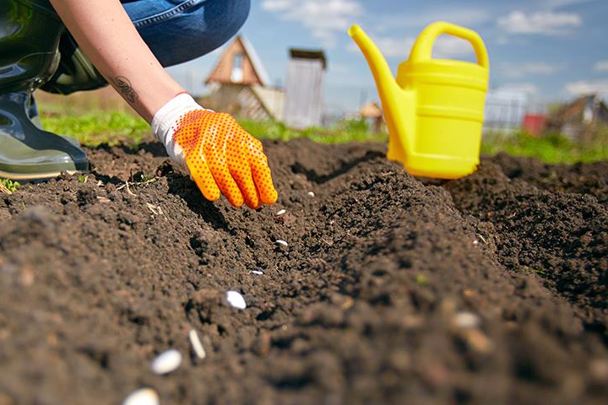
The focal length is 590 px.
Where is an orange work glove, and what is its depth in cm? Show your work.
Position in the image: (215, 153)
Opposite edges: (163, 107), (274, 202)
Apparent size = √((274 − 163)² + (202 − 107)²) = 146 px
Real size ≈ 20.1 cm
Distance = focal length × real size / apparent size = 590 × 20.1 / 146 = 81.2 cm
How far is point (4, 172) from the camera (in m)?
0.958
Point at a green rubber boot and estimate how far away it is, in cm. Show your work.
Position in the image: (73, 71)
Opposite edges: (64, 33), (78, 90)
Apparent size = √((78 − 64)² + (90 − 33)²) = 59 px
Real size ≈ 11.3 cm
Distance = focal length × real size / apparent size = 590 × 11.3 / 59 = 113.0 cm
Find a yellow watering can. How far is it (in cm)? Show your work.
Position in the image: (431, 103)
Opposite edges: (421, 32), (450, 177)
Apparent size = √((450 − 421)² + (177 − 32)²) = 148 px
Real size ≈ 29.1 cm
Distance = focal length × real size / apparent size = 590 × 29.1 / 148 = 116.0 cm
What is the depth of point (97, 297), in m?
0.570
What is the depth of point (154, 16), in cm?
102.5
